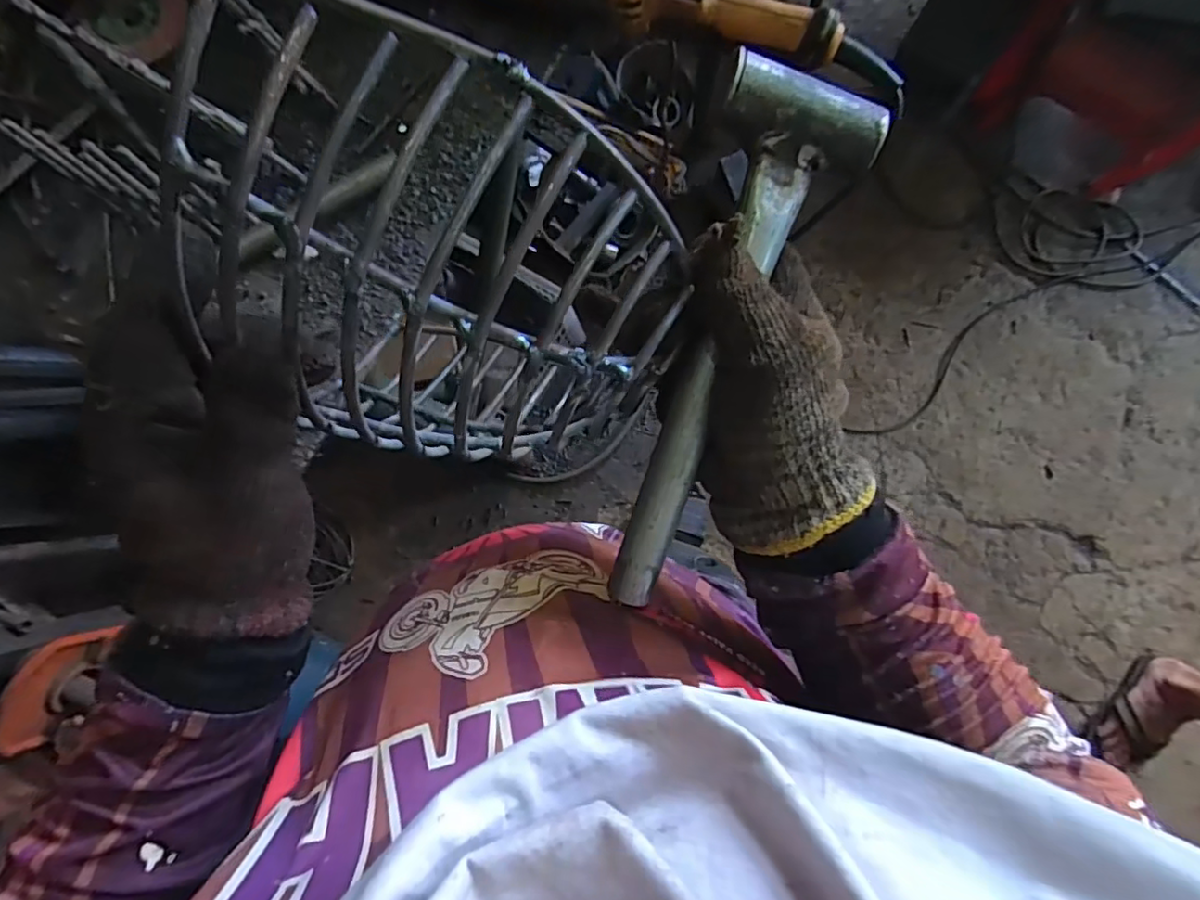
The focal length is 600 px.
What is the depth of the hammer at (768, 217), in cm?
27.0
